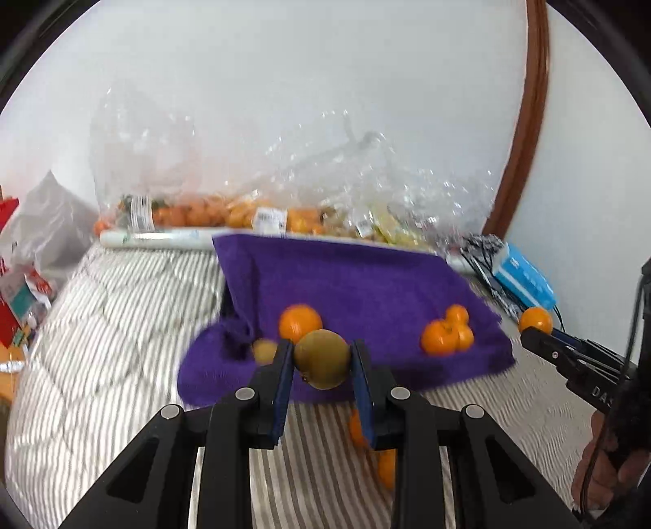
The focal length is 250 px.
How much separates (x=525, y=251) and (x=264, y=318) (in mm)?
718

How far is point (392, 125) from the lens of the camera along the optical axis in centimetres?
42.1

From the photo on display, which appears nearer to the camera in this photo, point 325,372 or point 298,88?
point 325,372

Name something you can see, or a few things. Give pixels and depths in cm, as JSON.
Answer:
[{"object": "greenish fruit", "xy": [322, 359], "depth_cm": 10.7}]

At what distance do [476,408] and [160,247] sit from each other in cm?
38.9

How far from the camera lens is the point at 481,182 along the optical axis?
1.543ft

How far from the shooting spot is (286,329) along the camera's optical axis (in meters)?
0.223

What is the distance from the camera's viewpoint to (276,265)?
326mm

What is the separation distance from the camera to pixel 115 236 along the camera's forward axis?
0.279 metres

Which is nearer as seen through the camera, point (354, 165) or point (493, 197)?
point (354, 165)

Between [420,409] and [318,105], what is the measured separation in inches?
18.75

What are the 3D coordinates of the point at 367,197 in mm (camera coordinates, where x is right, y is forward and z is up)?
(83, 424, 152)

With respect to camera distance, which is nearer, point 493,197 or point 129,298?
point 129,298

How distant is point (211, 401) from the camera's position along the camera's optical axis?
0.169 m

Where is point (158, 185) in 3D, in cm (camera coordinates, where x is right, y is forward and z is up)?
(-23.7, 28.8, 14.1)

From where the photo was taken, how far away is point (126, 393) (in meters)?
0.152

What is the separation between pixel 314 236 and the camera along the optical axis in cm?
36.9

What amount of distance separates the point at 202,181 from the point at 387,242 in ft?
1.143
